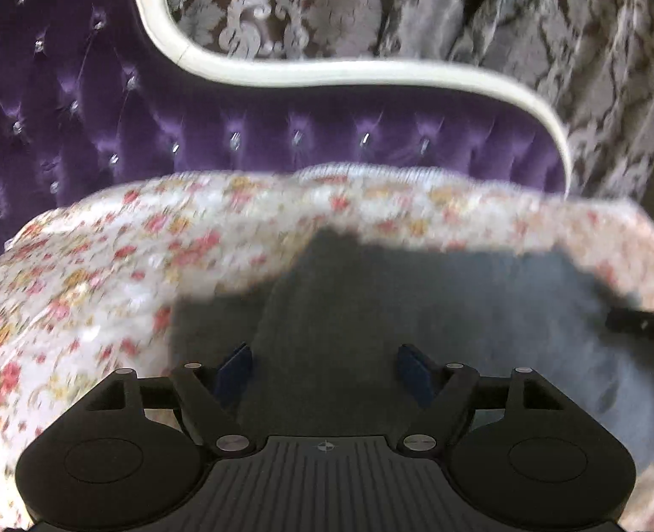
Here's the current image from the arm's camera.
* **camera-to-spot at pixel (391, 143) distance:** 445 mm
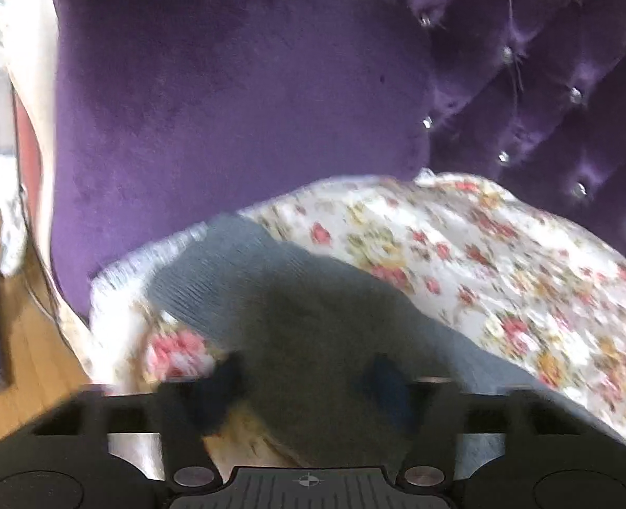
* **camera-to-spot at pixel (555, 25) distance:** 310 mm
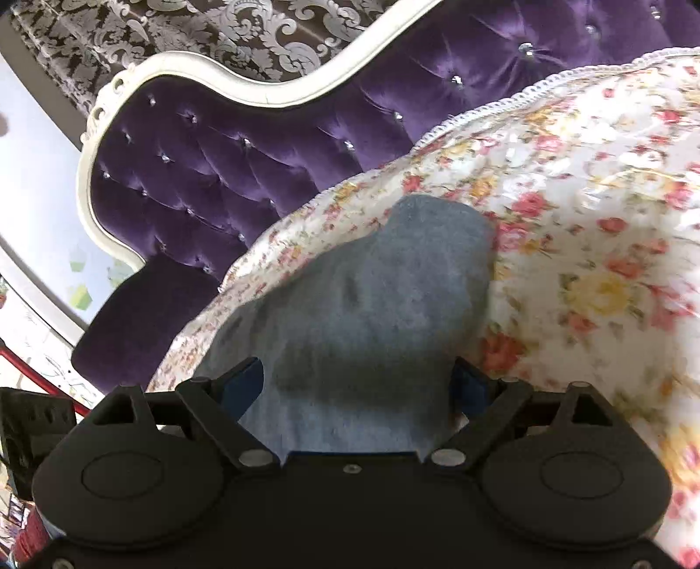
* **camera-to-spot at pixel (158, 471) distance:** 45 mm
